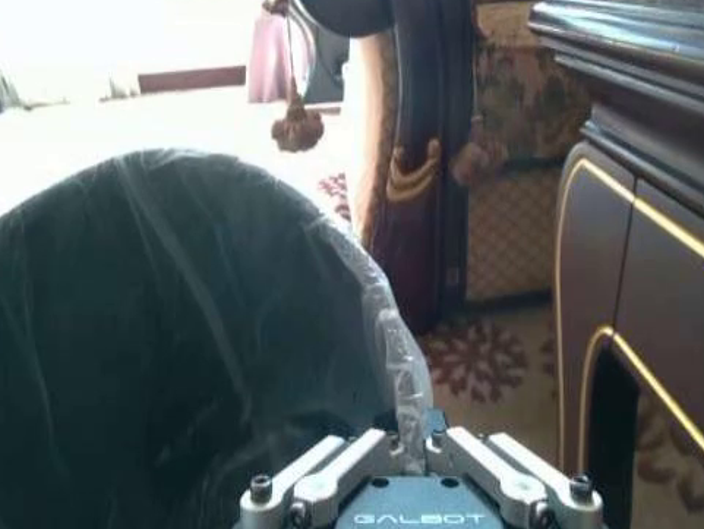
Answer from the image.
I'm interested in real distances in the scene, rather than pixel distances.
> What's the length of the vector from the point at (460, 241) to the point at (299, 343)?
71.7 cm
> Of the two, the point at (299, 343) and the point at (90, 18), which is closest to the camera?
the point at (299, 343)
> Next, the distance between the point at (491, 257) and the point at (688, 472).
42.2 cm
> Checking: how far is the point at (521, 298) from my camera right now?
99.4 cm
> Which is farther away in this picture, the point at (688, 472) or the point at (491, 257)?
the point at (491, 257)
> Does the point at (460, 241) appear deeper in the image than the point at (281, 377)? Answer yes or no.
yes
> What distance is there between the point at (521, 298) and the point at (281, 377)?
83.6 cm
